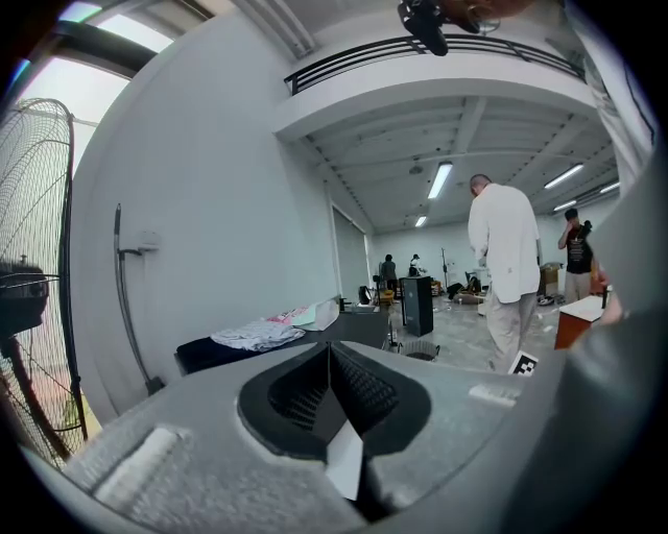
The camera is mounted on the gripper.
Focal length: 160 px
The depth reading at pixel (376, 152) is 1.90 m.
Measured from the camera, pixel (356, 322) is 0.54 m away.
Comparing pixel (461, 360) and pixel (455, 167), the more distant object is pixel (455, 167).
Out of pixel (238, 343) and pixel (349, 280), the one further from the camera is pixel (349, 280).
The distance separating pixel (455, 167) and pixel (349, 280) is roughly 3.03 m.
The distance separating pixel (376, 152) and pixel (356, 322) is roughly 2.31 m.
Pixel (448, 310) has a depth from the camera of 3.33 m.
